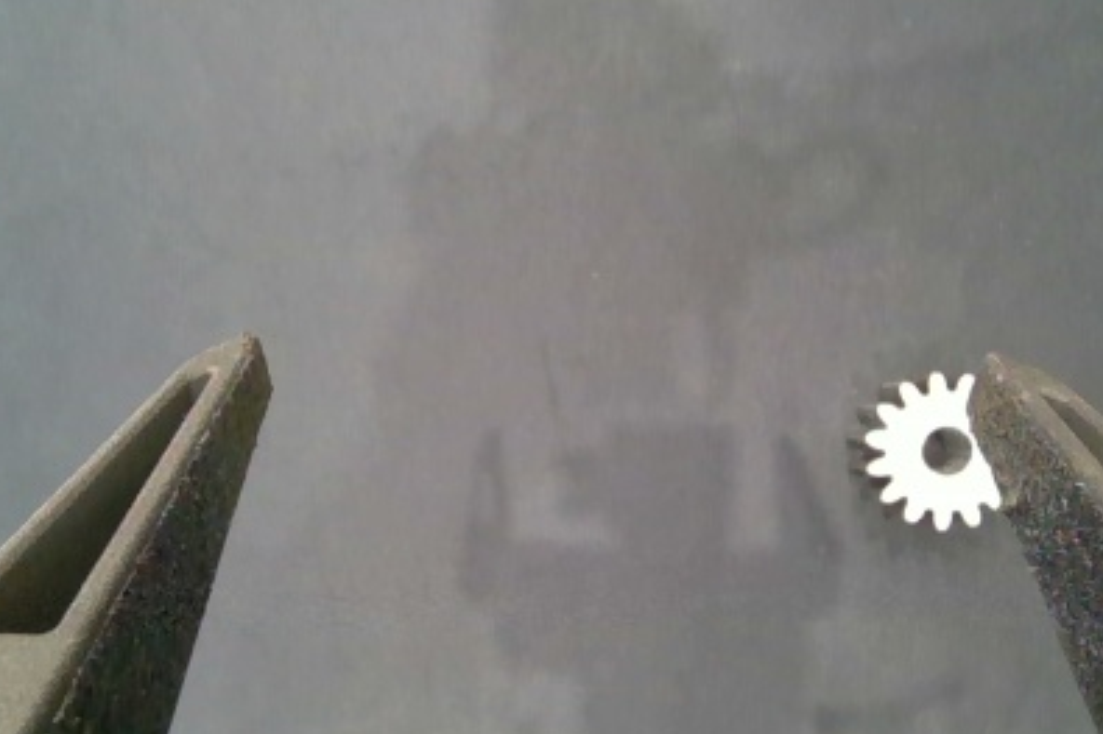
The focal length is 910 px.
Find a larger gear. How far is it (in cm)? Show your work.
Pixel: (925, 461)
Endpoints: (910, 382), (943, 529)
Span in the image = sqrt((943 - 910)^2 + (529 - 382)^2) = 151 px
Physical span ≈ 5.0 cm
Depth = focal length * physical span / span in the image = 910 * 5.0 / 151 = 30.1 cm
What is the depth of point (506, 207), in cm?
33.8
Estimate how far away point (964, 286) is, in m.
0.319
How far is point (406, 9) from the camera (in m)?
0.342
